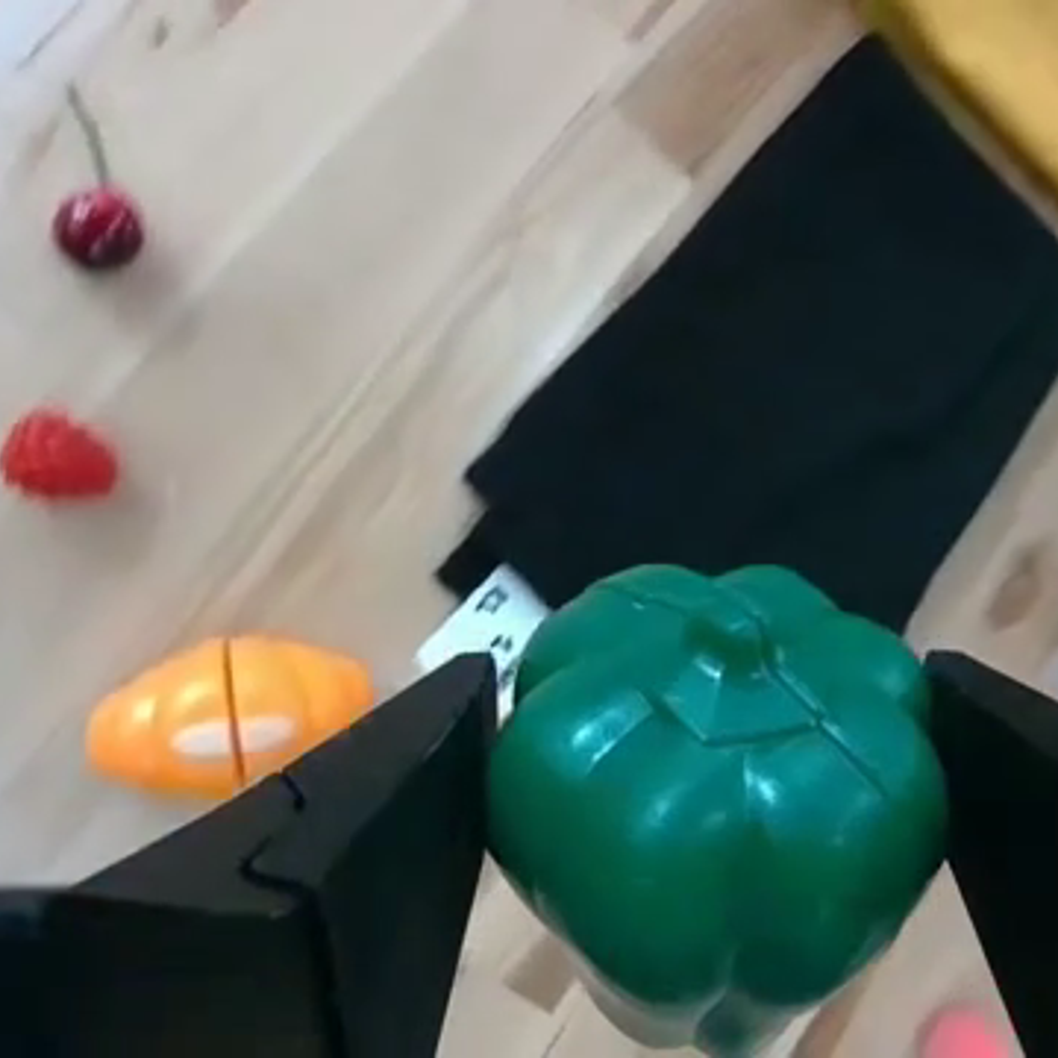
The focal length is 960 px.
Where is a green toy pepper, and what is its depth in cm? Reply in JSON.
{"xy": [718, 792], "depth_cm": 8.2}
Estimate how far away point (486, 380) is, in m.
0.311
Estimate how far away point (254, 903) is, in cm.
5.5
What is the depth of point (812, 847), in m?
0.082
